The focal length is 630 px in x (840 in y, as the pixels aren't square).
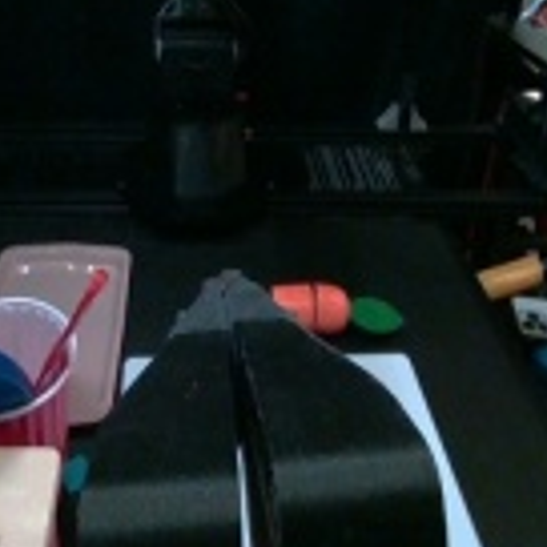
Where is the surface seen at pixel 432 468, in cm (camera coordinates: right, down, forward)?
(1.9, 1.7, 7.8)

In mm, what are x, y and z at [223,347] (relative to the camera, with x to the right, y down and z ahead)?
(-9, 9, 107)

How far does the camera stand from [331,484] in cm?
7.6

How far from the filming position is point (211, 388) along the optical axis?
0.095 metres

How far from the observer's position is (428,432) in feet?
0.269

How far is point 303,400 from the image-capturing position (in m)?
0.091

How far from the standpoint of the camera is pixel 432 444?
8.0cm

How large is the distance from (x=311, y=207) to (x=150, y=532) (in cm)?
71.3

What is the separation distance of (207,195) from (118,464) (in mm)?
656

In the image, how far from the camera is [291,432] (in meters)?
0.088

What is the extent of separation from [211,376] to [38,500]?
0.896ft

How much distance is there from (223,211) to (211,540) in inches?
26.08

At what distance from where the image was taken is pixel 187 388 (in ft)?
0.310

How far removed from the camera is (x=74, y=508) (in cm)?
7.1

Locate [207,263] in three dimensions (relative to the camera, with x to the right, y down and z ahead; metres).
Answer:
(-0.073, -0.009, 0.688)

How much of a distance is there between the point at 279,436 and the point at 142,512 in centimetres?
2.3

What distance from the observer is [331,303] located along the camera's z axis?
61.1 centimetres
